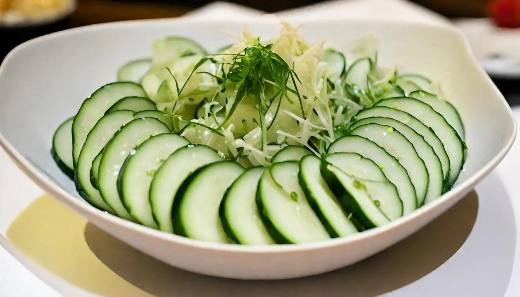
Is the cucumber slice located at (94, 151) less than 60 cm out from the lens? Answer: Yes
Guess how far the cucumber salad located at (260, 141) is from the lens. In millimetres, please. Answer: I'd say 298 mm.
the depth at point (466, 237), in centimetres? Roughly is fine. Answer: 28 cm from the camera.
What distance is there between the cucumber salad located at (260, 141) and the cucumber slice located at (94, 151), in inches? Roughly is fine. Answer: Looks like 3 in.
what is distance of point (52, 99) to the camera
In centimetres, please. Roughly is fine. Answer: It's roughly 35 cm from the lens.
